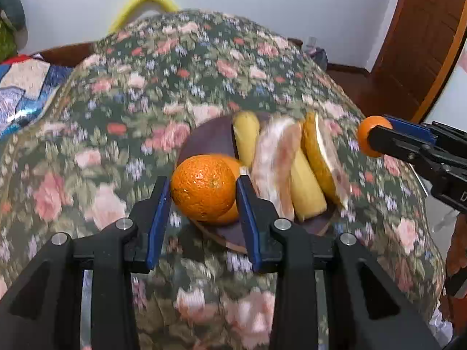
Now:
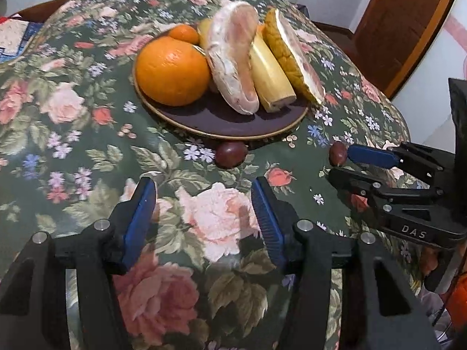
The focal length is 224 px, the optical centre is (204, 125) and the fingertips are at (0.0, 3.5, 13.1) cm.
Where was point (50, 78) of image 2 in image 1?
[88, 178]
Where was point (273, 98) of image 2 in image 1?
[308, 214]
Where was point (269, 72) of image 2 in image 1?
[306, 189]
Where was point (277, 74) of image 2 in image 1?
[314, 190]
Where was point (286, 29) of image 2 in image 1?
[324, 139]
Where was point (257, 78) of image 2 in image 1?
[295, 194]
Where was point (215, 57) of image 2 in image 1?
[261, 187]
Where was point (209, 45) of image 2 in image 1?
[256, 172]
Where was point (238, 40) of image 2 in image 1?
[282, 164]
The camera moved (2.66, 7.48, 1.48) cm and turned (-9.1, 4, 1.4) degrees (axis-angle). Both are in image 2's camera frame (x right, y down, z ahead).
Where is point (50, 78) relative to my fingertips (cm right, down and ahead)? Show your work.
Same point in image 1: (88, 178)
Lens distortion: too large to triangulate
Depth ~ 19.1 cm
Right of the camera ~ -16.3 cm
Down from the camera ~ -5.0 cm
From the fingertips = (right, down, depth) - fingertips = (-16.3, -5.0, 19.1) - (0.0, 3.5, 13.1) = (-16.3, -8.5, 6.0) cm
Would the fingertips close on that exact spot? no
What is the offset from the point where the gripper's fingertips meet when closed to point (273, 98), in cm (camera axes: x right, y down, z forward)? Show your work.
Same point in image 1: (308, 214)
Lens distortion: too large to triangulate
Depth ~ 18.7 cm
Right of the camera ~ 6.0 cm
Down from the camera ~ -2.3 cm
From the fingertips = (right, down, depth) - fingertips = (6.0, -2.3, 18.7) - (0.0, 3.5, 13.1) = (6.0, -5.8, 5.6) cm
Would the fingertips close on that exact spot? no
